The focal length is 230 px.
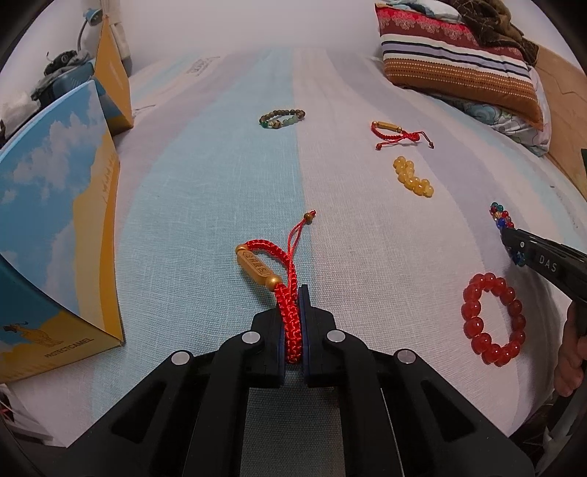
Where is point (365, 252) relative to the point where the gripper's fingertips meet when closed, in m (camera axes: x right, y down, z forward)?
(0.047, -0.027, 0.008)

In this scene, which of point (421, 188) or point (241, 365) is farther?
point (421, 188)

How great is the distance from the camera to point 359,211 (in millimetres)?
160

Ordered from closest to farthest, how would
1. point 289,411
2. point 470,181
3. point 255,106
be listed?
point 289,411
point 470,181
point 255,106

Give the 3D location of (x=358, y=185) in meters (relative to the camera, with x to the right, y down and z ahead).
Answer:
(0.056, -0.047, 0.179)

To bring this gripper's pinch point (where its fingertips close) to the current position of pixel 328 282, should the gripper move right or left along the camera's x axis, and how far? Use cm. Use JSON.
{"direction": "right", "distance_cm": 2.1}

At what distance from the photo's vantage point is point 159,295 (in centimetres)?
11.6

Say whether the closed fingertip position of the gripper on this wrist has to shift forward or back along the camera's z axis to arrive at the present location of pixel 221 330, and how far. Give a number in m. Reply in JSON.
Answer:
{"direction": "back", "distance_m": 0.024}

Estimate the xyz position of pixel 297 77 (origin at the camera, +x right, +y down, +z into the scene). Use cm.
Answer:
(1.5, -43.3, 48.5)

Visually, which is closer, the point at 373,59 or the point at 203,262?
the point at 203,262

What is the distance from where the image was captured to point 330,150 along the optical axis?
213 millimetres

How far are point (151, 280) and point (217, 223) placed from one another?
0.196 ft

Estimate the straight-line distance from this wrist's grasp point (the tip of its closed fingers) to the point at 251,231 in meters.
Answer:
0.051

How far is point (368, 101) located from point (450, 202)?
0.310 meters

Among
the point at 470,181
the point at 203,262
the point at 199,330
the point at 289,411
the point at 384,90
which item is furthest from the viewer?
the point at 384,90

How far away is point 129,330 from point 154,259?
0.051m

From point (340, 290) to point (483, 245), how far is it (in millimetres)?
146

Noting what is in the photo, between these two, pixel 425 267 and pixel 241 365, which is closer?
pixel 241 365

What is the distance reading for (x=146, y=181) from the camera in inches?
7.15

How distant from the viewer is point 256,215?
0.508 ft

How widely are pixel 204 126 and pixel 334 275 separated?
25.8 cm

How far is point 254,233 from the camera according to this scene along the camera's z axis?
0.145 metres

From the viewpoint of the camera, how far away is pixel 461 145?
279mm

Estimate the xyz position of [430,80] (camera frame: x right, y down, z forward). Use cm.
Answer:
(47.1, -54.3, 50.8)

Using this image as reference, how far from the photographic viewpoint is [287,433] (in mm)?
75

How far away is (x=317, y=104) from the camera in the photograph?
12.74 inches

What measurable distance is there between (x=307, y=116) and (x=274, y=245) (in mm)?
231
